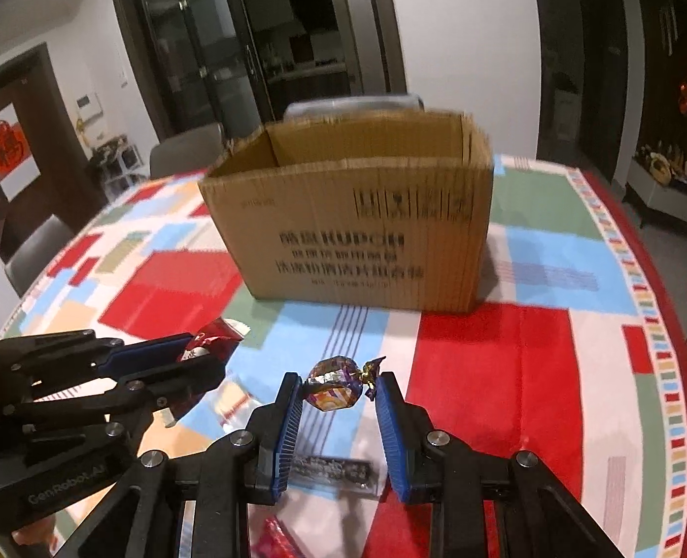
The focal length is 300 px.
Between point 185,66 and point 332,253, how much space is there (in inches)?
74.56

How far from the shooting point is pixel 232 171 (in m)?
0.275

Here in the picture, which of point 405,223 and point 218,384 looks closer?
point 218,384

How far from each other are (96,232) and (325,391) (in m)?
0.949

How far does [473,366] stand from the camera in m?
0.232

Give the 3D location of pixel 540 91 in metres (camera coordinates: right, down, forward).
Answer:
(0.826, -0.808, 0.897)

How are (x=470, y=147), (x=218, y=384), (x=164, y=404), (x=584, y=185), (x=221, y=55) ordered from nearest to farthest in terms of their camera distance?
(x=164, y=404) < (x=218, y=384) < (x=470, y=147) < (x=584, y=185) < (x=221, y=55)

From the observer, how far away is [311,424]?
0.220m

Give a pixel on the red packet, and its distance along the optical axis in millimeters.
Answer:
[216, 334], 137 millimeters

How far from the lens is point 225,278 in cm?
37.3

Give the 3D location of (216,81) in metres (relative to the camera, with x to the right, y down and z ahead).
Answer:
(-0.718, -1.153, 1.369)

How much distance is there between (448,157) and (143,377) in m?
0.330

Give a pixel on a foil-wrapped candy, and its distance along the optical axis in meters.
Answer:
[332, 378], 0.117 meters

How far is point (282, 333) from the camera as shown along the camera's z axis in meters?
0.292

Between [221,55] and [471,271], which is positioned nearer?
[471,271]

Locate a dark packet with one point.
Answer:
(334, 470)

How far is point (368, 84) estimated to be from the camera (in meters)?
1.315

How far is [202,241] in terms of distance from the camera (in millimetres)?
458

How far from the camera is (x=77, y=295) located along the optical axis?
17.50 inches

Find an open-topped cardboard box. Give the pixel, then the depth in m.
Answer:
(359,236), 0.230 m

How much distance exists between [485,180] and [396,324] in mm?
155
